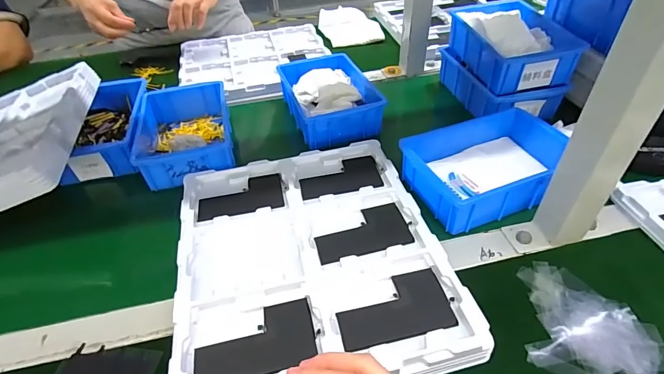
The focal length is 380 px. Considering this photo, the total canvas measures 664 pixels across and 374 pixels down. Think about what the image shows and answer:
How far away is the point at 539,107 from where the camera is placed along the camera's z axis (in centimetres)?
60.2

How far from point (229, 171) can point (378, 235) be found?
0.748 feet

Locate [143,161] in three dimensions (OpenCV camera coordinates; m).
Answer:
(-0.249, -0.033, 0.501)

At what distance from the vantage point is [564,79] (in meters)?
0.562

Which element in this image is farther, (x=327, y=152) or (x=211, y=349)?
(x=327, y=152)

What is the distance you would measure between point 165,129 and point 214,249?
314 mm

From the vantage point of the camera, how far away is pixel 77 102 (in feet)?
1.772

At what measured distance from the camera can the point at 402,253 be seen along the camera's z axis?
1.338 feet

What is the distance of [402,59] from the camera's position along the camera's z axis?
76.0 cm

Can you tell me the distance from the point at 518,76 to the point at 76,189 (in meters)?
0.673

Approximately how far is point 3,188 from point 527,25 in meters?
0.768

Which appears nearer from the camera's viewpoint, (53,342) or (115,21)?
(53,342)

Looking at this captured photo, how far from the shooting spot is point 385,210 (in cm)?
46.2

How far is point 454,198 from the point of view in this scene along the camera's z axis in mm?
428

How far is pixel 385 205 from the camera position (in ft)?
1.542

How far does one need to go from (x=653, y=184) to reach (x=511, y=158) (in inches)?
6.53

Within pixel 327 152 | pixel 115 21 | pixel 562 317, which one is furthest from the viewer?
pixel 115 21

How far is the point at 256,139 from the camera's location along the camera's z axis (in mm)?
1184

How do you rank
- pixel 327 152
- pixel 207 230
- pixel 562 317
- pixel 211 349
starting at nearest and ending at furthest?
pixel 211 349, pixel 562 317, pixel 207 230, pixel 327 152

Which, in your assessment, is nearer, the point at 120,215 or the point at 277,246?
the point at 277,246

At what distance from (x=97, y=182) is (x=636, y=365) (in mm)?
685

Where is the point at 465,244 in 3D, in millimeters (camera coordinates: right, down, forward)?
(154, 67, 443)

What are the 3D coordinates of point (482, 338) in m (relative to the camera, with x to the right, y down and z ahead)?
(0.131, 0.131, 0.333)
